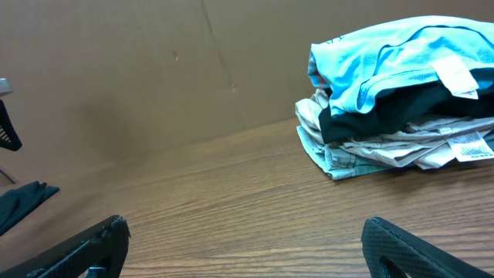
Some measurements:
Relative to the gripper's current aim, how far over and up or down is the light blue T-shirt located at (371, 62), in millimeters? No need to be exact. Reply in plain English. To center the light blue T-shirt located at (371, 62) on the tool axis, the gripper moves 160 mm to the right and 27 mm up.
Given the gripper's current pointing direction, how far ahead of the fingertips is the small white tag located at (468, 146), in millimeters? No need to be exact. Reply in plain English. Along where the gripper points, the separation between its tips and the small white tag located at (468, 146) is 190 mm.
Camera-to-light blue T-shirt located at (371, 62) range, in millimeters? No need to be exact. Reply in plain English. From where the picture was taken, the light blue T-shirt located at (371, 62) is about 317 mm away.
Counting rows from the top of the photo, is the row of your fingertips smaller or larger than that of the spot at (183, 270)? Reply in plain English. The row number is smaller for the fingertips.
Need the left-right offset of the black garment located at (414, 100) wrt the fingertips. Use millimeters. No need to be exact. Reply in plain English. Laterally, the black garment located at (414, 100) lies away from the gripper tips by 195 mm to the right.
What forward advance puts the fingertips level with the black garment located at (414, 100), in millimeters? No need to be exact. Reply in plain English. The black garment located at (414, 100) lies ahead of the gripper tips, along the gripper axis, by 210 mm.
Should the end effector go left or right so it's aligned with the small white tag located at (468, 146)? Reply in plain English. Relative to the end effector, the small white tag located at (468, 146) falls on the right.
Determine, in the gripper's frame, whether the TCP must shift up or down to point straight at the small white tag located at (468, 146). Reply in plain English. In gripper coordinates, the vertical direction toward the small white tag located at (468, 146) is down.
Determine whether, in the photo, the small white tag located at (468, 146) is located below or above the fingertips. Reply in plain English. In the photo, the small white tag located at (468, 146) is above the fingertips.
